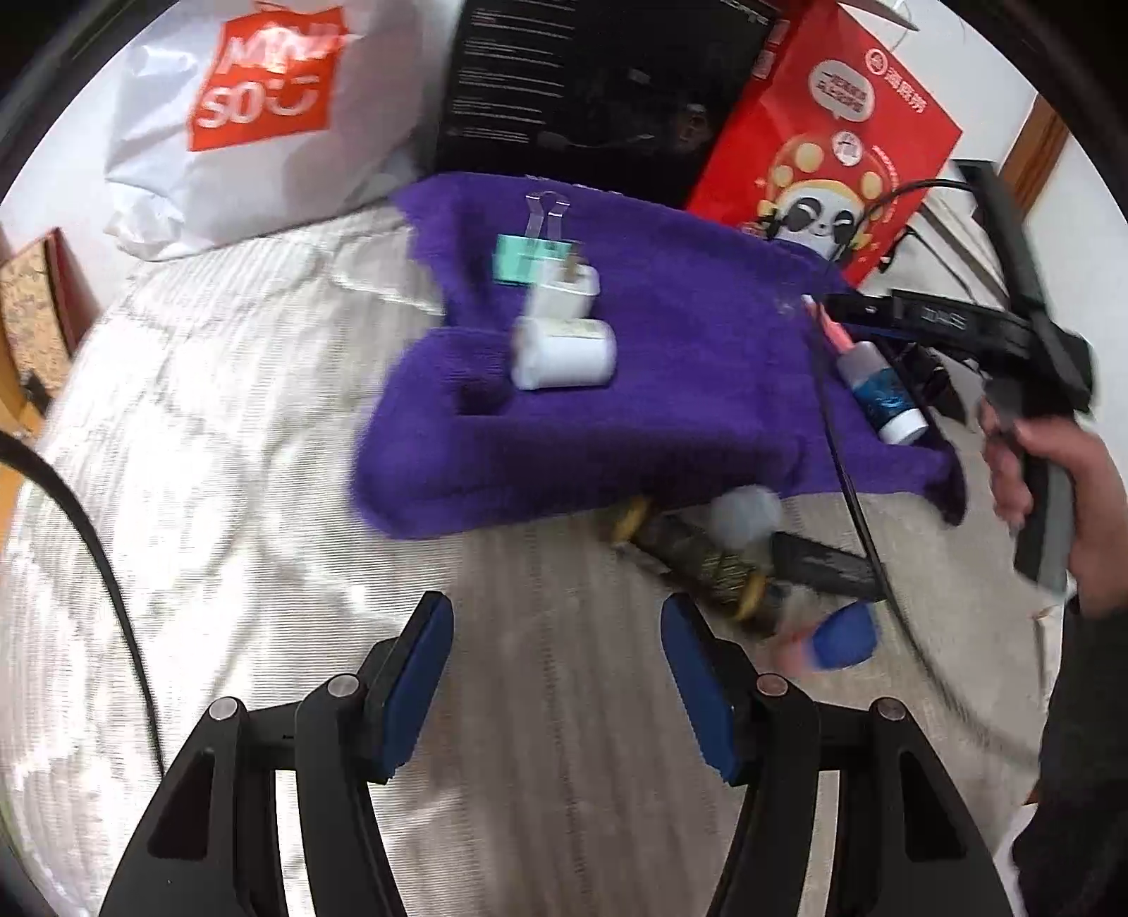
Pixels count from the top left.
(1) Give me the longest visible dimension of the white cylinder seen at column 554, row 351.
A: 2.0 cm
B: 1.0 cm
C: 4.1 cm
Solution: C: 4.1 cm
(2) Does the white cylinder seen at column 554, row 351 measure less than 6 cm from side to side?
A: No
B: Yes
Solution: B: Yes
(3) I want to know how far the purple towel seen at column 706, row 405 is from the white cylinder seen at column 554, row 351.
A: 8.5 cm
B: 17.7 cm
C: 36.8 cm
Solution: A: 8.5 cm
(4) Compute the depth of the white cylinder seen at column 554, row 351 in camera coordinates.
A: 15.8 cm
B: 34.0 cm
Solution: A: 15.8 cm
